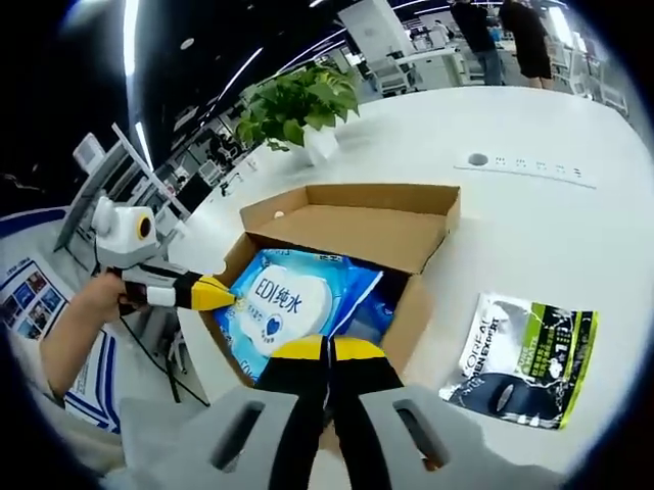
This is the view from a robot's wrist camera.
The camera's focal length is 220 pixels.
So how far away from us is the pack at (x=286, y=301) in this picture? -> around 15.7 centimetres
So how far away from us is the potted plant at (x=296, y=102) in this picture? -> around 46.3 centimetres
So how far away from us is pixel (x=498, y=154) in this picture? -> around 27.8 centimetres
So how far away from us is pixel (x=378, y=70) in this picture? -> around 229.6 centimetres
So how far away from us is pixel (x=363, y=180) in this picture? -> around 43.9 centimetres
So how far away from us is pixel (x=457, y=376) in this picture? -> around 14.1 centimetres
